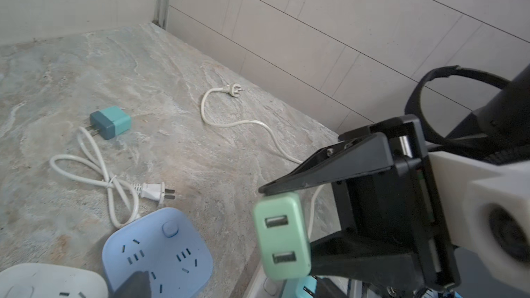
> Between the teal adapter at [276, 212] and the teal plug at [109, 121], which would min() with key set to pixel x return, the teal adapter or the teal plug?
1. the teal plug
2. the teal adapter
1
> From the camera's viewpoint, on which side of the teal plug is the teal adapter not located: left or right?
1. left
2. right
1
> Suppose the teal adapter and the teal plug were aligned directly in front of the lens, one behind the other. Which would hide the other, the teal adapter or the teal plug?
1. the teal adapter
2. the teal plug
1
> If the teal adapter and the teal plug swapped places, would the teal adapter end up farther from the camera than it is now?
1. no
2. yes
2
